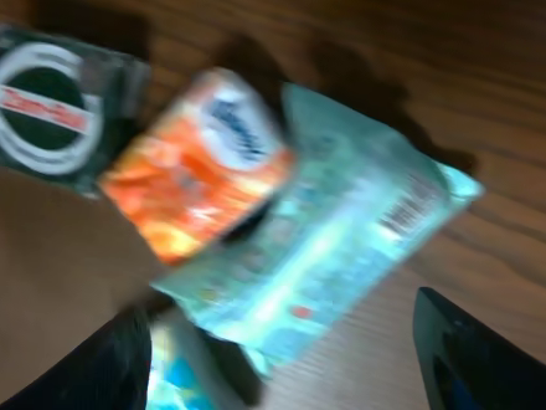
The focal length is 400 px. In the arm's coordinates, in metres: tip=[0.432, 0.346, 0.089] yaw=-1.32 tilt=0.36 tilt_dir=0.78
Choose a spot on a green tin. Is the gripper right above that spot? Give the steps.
Green tin: pixel (56, 104)
Going straight down, the gripper lands at: (297, 262)
Offset right in the picture ≈ -0.105 m
Offset up in the picture ≈ 0.059 m
Picture right, in the arm's axes = (cos(yaw), sin(yaw)) = (cos(-1.32), sin(-1.32)) = (0.248, -0.969)
Picture up, in the arm's axes = (-sin(yaw), cos(yaw)) = (0.969, 0.248)
Move = offset right × picture right + offset up × picture up = -0.105 × (0.248, -0.969) + 0.059 × (0.969, 0.248) = (0.031, 0.116) m
New position = tip + move = (0.432, 0.346) + (0.031, 0.116) = (0.463, 0.462) m
Length of the move = √(0.031² + 0.116²) = 0.120 m
Lined up (within 0.02 m)? 0.120 ≥ 0.02, so no
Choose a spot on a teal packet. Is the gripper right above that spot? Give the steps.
Teal packet: pixel (324, 249)
Going straight down, the gripper lands at: (297, 262)
Offset right in the picture ≈ 0.010 m
Offset up in the picture ≈ 0.006 m
Picture right, in the arm's axes = (cos(yaw), sin(yaw)) = (cos(-1.32), sin(-1.32)) = (0.248, -0.969)
Picture up, in the arm's axes = (-sin(yaw), cos(yaw)) = (0.969, 0.248)
Move = offset right × picture right + offset up × picture up = 0.010 × (0.248, -0.969) + 0.006 × (0.969, 0.248) = (0.008, -0.008) m
New position = tip + move = (0.432, 0.346) + (0.008, -0.008) = (0.440, 0.338) m
Length of the move = √(0.008² + (-0.008)²) = 0.011 m
Lined up (within 0.02 m)? 0.011 < 0.02, so yes
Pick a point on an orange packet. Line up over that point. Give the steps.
Orange packet: pixel (191, 167)
Going straight down, the gripper lands at: (297, 262)
Offset right in the picture ≈ -0.043 m
Offset up in the picture ≈ 0.034 m
Picture right, in the arm's axes = (cos(yaw), sin(yaw)) = (cos(-1.32), sin(-1.32)) = (0.248, -0.969)
Picture up, in the arm's axes = (-sin(yaw), cos(yaw)) = (0.969, 0.248)
Move = offset right × picture right + offset up × picture up = -0.043 × (0.248, -0.969) + 0.034 × (0.969, 0.248) = (0.022, 0.050) m
New position = tip + move = (0.432, 0.346) + (0.022, 0.050) = (0.454, 0.396) m
Length of the move = √(0.022² + 0.050²) = 0.055 m
Lined up before the move (within 0.02 m)? 0.055 ≥ 0.02, so no
